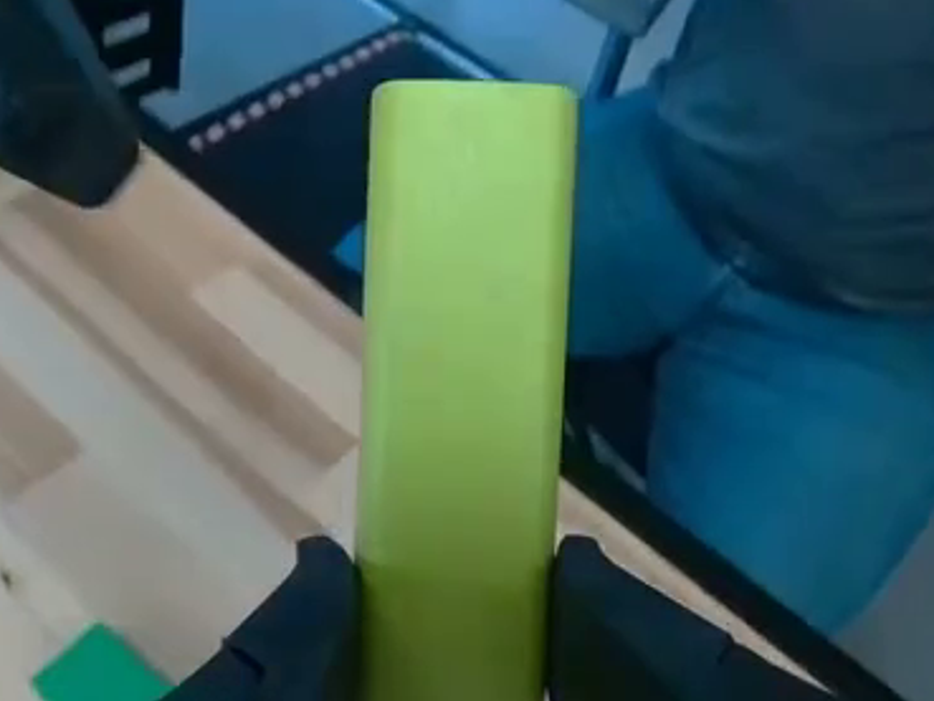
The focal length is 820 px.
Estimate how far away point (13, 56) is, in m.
0.109
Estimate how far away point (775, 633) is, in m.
0.343
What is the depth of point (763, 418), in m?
0.727
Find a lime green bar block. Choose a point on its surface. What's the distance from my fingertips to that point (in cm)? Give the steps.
Where the fingertips would meet: pixel (446, 584), depth ~ 11.0 cm
Lime green bar block: pixel (472, 163), depth ~ 9.4 cm
Forward = object depth - fingertip depth = 9.4 - 11.0 = -1.6 cm
Right of the fingertips ~ 0.2 cm
Down from the fingertips ~ -5.1 cm
Distance = sqrt(forward**2 + right**2 + down**2) = sqrt((-1.6)**2 + 0.2**2 + (-5.1)**2) = 5.3 cm
